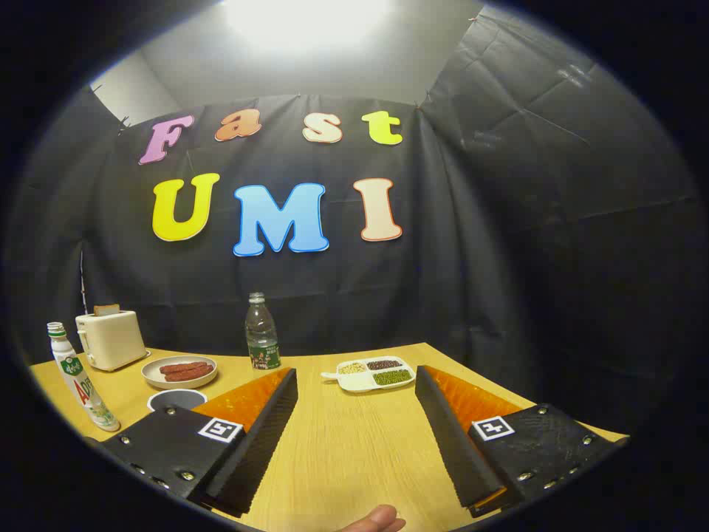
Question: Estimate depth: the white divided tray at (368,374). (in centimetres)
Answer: 41.9 cm

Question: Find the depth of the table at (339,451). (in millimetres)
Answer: 201 mm

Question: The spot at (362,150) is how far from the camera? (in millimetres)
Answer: 887 mm

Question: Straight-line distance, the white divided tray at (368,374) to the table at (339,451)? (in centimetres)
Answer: 22.3 cm

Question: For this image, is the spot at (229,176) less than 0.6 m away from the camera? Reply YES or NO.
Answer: NO

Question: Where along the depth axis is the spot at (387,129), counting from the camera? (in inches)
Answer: 35.5 in

